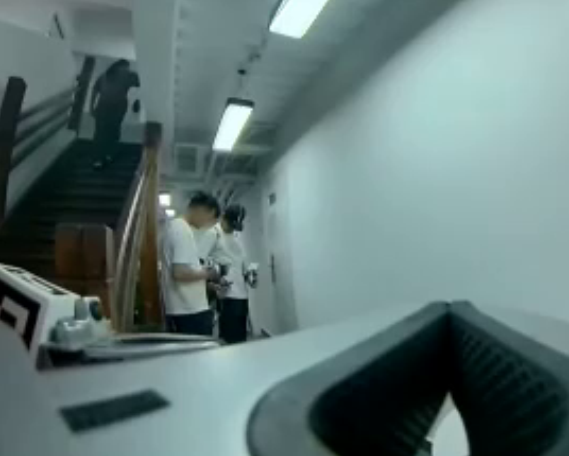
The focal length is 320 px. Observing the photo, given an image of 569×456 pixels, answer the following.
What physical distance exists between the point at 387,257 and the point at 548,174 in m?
1.045

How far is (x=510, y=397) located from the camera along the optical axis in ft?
0.239

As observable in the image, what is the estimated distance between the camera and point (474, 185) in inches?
41.68

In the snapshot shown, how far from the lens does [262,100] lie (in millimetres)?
3107

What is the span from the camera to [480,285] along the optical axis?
1.089m

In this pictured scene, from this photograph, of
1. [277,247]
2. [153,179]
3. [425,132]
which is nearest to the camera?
[425,132]

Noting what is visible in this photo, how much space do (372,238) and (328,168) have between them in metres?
0.754

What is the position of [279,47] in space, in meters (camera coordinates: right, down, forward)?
(-0.127, -1.282, 2.220)

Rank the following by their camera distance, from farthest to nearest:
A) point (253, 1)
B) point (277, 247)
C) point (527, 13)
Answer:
1. point (277, 247)
2. point (253, 1)
3. point (527, 13)

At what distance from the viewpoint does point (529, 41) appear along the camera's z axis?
2.340ft

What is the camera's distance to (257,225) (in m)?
4.518

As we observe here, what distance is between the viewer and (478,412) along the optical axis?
8.9 cm

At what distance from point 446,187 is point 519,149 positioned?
39.6 centimetres

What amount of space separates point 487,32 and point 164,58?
6.524ft

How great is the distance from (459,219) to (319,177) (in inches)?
58.33

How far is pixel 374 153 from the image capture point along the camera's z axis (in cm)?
174.5

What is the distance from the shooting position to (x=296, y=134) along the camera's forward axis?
3.060 metres

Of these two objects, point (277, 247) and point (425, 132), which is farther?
point (277, 247)

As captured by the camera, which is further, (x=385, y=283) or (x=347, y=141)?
(x=347, y=141)

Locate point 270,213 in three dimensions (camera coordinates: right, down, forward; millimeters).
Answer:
(-160, -169, 3973)

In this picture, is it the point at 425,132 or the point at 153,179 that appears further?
the point at 153,179

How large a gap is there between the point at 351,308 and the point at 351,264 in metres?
0.312

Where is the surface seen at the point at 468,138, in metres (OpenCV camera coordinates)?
(0.686, -0.329, 1.061)
